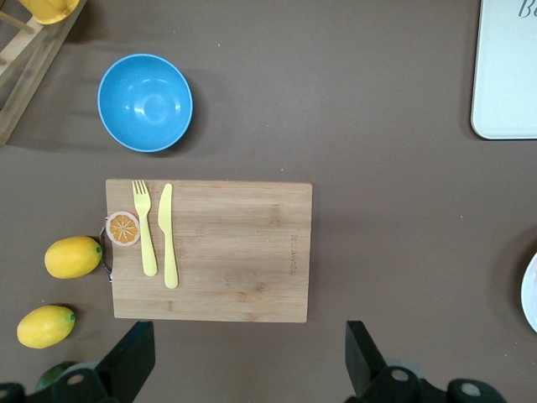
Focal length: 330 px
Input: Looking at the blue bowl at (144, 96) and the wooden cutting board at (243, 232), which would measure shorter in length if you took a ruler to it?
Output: the blue bowl
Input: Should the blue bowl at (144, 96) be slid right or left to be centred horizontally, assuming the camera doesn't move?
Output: right
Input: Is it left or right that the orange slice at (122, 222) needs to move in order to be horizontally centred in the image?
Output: right
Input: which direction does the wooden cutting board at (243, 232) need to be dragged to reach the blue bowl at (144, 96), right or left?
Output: left
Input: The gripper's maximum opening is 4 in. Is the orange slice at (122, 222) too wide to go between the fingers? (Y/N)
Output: N
